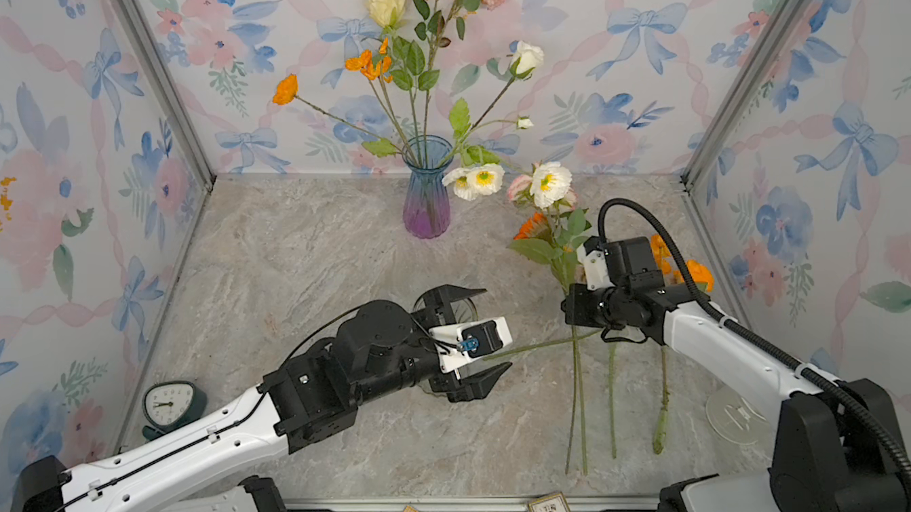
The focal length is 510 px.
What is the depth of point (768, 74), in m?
1.00
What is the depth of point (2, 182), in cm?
64.0
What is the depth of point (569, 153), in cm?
122.7
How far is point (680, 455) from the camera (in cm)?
83.7
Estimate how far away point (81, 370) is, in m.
0.81
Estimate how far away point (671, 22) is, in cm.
97.0
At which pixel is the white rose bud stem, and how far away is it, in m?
(526, 57), 0.836 m
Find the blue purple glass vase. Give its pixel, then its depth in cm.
(427, 200), 104.7 cm
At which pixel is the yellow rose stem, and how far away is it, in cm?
(387, 9), 89.3 cm
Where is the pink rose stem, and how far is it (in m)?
(441, 0), 0.905 m
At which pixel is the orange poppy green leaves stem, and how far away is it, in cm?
(663, 416), 85.2 cm
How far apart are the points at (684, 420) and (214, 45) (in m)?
1.11
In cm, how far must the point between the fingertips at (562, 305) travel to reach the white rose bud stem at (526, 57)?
43.3
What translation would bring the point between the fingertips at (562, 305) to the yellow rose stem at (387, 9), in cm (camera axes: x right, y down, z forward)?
-31.3, -52.5, -1.6
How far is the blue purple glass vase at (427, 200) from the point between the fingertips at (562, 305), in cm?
34.0
